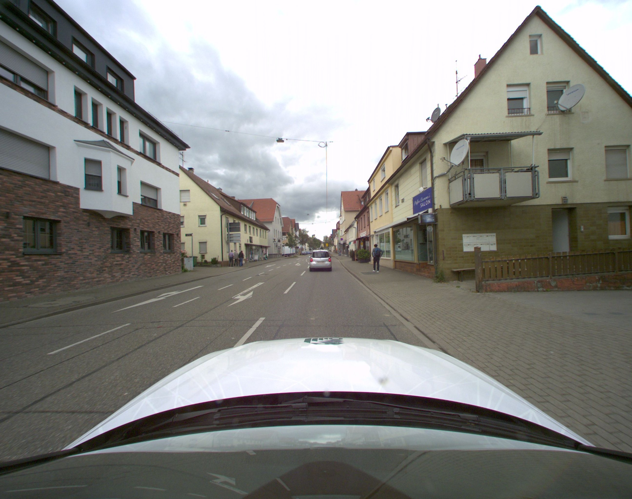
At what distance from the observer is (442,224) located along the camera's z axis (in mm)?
9609

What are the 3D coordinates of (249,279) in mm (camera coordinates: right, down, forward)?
(-4029, 1743, 13460)

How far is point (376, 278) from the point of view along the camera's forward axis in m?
11.4

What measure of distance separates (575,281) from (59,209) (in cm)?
1833

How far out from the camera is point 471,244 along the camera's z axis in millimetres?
9589

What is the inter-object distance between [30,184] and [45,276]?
3.26 metres

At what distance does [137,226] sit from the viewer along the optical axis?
1304 cm

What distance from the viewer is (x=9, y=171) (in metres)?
7.75

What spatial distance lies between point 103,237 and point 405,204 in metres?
15.3

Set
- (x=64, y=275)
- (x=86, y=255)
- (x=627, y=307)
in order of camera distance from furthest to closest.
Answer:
(x=86, y=255) > (x=64, y=275) > (x=627, y=307)

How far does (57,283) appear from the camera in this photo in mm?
9044

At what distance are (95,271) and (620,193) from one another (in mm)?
22340

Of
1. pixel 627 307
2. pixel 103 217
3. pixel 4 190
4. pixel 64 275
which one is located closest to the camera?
pixel 627 307

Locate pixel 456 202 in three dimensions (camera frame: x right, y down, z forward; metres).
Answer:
(5.30, -1.74, 9.19)

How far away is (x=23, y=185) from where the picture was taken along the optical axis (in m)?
8.05

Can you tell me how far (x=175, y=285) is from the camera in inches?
482

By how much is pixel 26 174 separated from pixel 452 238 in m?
15.7

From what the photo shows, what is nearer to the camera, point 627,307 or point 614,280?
point 627,307

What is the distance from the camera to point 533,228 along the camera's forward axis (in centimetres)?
957

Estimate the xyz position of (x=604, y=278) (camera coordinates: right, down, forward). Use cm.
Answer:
(877, 92, 731)

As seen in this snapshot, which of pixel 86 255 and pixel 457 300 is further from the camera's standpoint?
pixel 86 255

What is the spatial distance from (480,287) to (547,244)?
4933 millimetres

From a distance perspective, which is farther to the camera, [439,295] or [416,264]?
[416,264]
